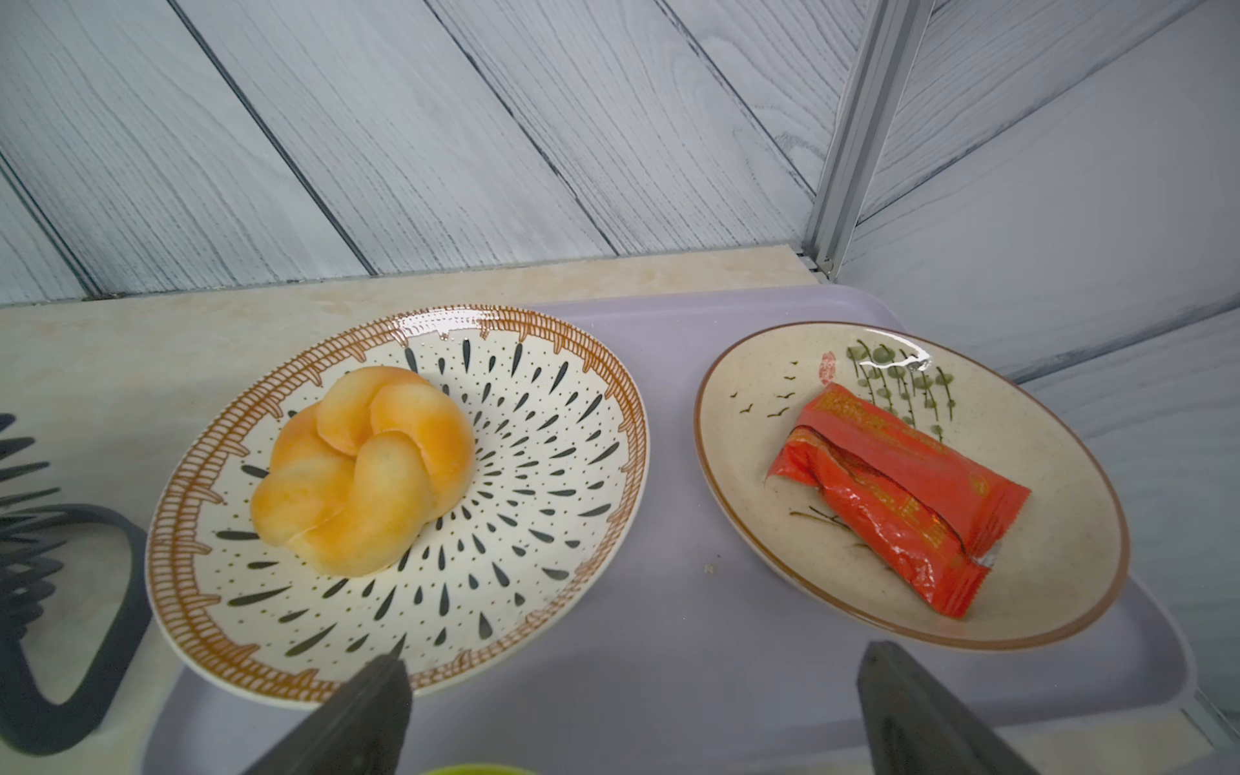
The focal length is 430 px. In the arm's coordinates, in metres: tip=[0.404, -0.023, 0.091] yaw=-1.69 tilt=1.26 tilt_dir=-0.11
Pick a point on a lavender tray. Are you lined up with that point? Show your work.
Lavender tray: at (671, 638)
Where the gripper would land, going straight down: (619, 741)
Error right in the picture: about 0.020 m
Error up in the picture: about 0.032 m
Picture right, in the arm's axes = (cos(yaw), sin(yaw)) = (cos(-1.69), sin(-1.69)) = (-0.119, -0.993)
Picture up, in the arm's axes = (-sin(yaw), cos(yaw)) = (0.993, -0.119)
Move = error right * picture right + error up * picture up = 0.020 * (-0.119, -0.993) + 0.032 * (0.993, -0.119) = (0.029, -0.024) m
New position = tip + move = (0.404, -0.023) + (0.029, -0.024) = (0.433, -0.047) m
Length of the move = sqrt(0.029^2 + (-0.024)^2) = 0.038 m
Lined up (within 0.02 m)? 0.038 >= 0.02, so no
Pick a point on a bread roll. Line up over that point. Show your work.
Bread roll: at (361, 469)
Where the gripper would land, going straight down: (619, 741)
Error right in the picture: about -0.104 m
Error up in the picture: about 0.075 m
Picture right, in the arm's axes = (cos(yaw), sin(yaw)) = (cos(-1.69), sin(-1.69)) = (-0.119, -0.993)
Picture up, in the arm's axes = (-sin(yaw), cos(yaw)) = (0.993, -0.119)
Move = error right * picture right + error up * picture up = -0.104 * (-0.119, -0.993) + 0.075 * (0.993, -0.119) = (0.087, 0.094) m
New position = tip + move = (0.404, -0.023) + (0.087, 0.094) = (0.491, 0.071) m
Length of the move = sqrt(0.087^2 + 0.094^2) = 0.128 m
Already lined up (within 0.02 m)? 0.128 >= 0.02, so no
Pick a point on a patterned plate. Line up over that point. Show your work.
Patterned plate: at (570, 416)
Where the gripper would land, going straight down: (619, 741)
Error right in the picture: about -0.026 m
Error up in the picture: about 0.127 m
Picture right, in the arm's axes = (cos(yaw), sin(yaw)) = (cos(-1.69), sin(-1.69)) = (-0.119, -0.993)
Picture up, in the arm's axes = (-sin(yaw), cos(yaw)) = (0.993, -0.119)
Move = error right * picture right + error up * picture up = -0.026 * (-0.119, -0.993) + 0.127 * (0.993, -0.119) = (0.129, 0.011) m
New position = tip + move = (0.404, -0.023) + (0.129, 0.011) = (0.533, -0.012) m
Length of the move = sqrt(0.129^2 + 0.011^2) = 0.129 m
Already lined up (within 0.02 m)? 0.129 >= 0.02, so no
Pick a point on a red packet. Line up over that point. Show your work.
Red packet: at (903, 475)
Where the gripper would land, going straight down: (619, 741)
Error right in the picture: about 0.119 m
Error up in the picture: about 0.082 m
Picture right, in the arm's axes = (cos(yaw), sin(yaw)) = (cos(-1.69), sin(-1.69)) = (-0.119, -0.993)
Picture up, in the arm's axes = (-sin(yaw), cos(yaw)) = (0.993, -0.119)
Move = error right * picture right + error up * picture up = 0.119 * (-0.119, -0.993) + 0.082 * (0.993, -0.119) = (0.067, -0.128) m
New position = tip + move = (0.404, -0.023) + (0.067, -0.128) = (0.471, -0.151) m
Length of the move = sqrt(0.067^2 + (-0.128)^2) = 0.144 m
Already lined up (within 0.02 m)? 0.144 >= 0.02, so no
